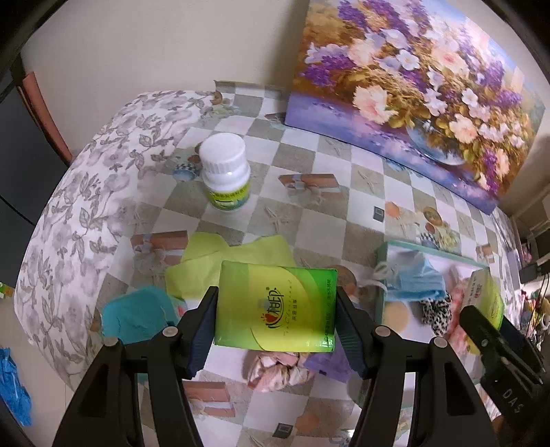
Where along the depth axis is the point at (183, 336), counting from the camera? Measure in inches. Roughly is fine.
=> 3 in.
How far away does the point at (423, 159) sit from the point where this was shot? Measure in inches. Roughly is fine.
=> 13 in.
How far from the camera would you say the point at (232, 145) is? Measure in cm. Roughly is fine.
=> 21 cm.
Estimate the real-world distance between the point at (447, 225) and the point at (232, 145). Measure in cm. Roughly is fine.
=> 41 cm.
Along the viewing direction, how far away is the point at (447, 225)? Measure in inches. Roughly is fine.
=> 12 in.
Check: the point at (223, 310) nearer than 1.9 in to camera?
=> No.
